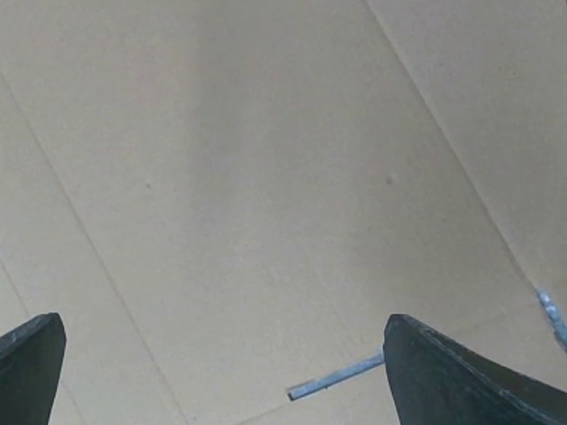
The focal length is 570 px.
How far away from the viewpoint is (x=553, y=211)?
9.12 inches

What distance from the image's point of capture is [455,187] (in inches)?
9.52

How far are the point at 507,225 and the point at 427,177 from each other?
37mm

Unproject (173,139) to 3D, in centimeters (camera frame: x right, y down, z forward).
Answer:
(-5.4, -3.6, 27.9)

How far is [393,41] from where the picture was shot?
0.243 m

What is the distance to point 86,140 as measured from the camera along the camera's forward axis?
0.968 feet

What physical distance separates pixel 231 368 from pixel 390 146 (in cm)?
13.2

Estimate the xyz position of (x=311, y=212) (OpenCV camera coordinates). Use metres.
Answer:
(0.012, 0.000, 0.261)

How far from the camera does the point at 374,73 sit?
9.73 inches

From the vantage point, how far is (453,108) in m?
0.239

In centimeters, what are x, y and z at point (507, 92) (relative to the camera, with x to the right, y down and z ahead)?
(8.6, -4.6, 23.2)

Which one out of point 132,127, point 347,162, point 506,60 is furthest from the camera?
point 132,127

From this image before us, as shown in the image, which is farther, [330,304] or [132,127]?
[132,127]

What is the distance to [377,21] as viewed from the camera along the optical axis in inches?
9.63

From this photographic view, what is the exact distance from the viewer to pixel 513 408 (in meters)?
0.087

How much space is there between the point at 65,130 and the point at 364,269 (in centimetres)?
17.2

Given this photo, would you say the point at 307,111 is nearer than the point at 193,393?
Yes

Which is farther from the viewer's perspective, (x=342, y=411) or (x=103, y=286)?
(x=103, y=286)

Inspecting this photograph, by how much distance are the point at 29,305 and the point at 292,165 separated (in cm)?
17.9

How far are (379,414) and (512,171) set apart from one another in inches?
4.74

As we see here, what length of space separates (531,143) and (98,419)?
0.260 m

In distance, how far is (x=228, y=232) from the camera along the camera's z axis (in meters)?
0.275

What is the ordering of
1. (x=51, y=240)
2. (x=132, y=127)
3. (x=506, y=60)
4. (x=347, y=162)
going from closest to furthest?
(x=506, y=60) < (x=347, y=162) < (x=132, y=127) < (x=51, y=240)
